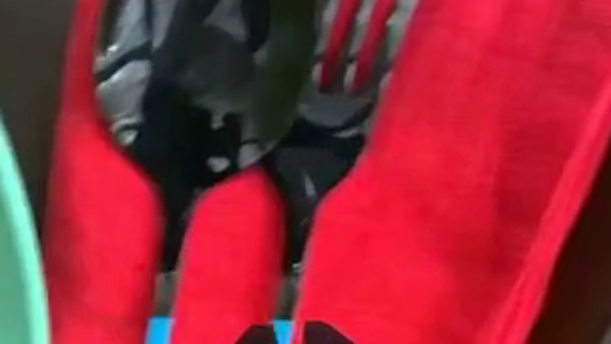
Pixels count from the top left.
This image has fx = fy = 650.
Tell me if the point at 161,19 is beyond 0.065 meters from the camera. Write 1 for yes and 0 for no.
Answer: 1
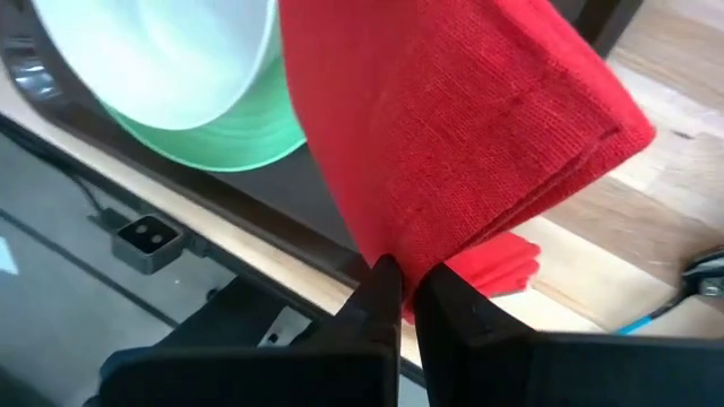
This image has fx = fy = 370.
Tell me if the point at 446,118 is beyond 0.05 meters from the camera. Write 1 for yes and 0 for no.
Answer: 1
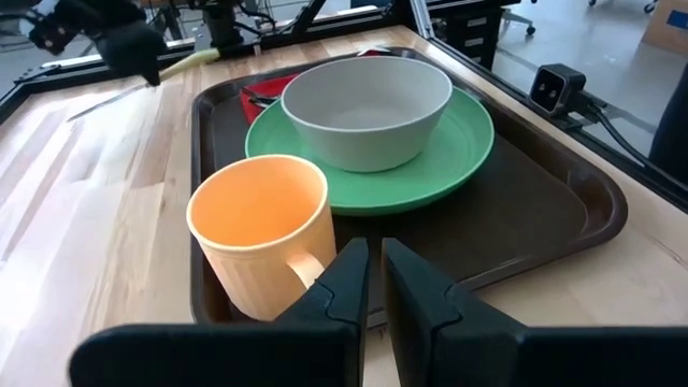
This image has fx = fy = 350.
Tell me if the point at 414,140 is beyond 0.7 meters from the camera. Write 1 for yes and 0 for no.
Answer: 0
